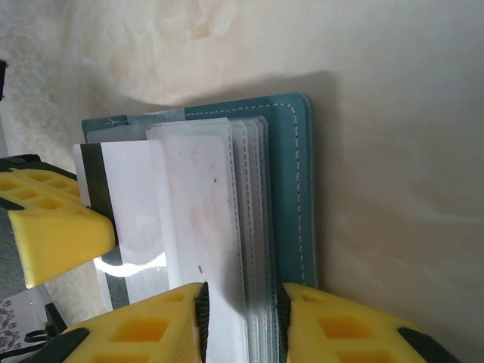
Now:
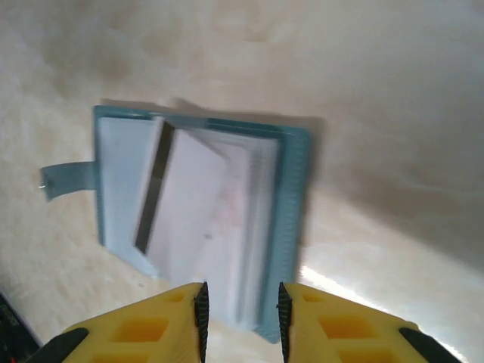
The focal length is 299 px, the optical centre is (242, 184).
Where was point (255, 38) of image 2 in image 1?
[200, 34]
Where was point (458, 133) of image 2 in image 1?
out of view
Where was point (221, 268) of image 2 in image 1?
hidden
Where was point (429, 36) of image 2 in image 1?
out of view
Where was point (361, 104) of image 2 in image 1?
[333, 94]
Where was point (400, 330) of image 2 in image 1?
on the gripper
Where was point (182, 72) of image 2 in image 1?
[144, 91]
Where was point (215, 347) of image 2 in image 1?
out of view
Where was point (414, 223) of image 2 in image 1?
[440, 272]
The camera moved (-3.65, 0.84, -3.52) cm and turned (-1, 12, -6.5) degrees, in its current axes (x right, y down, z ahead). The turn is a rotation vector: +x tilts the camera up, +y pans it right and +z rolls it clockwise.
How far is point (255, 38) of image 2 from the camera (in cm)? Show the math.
Match in image 1: (200, 34)
Lens distortion: small
Corrected for the turn = (200, 34) rotated by (1, -12, 6.5) degrees = (152, 12)
Shift in x = 152 - 255 = -103 px
Pixels from centre = 152 - 242 = -90 px
Depth = (focal length * move right - pixels from centre * move ahead) / shift = (299 * (-3.65) - (-90) * (-3.52)) / (-103) = (-1091.35 - 316.8) / (-103) = -1408.15 / (-103) = 13.7 cm
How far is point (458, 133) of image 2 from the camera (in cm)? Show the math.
Match in image 1: out of view, so can't triangulate
Depth by eye ≈ 9.9 cm
